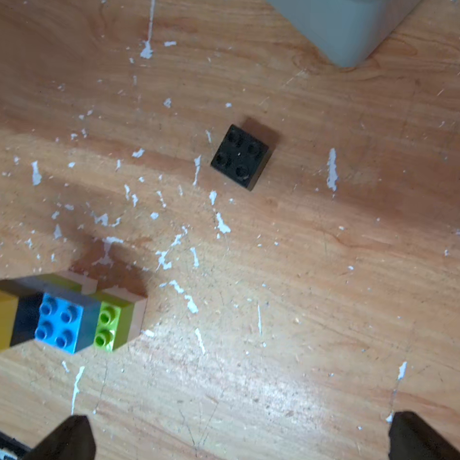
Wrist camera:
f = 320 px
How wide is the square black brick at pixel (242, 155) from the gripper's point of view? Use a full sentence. Edge to edge, the square black brick at pixel (242, 155) spans 0.034 metres.
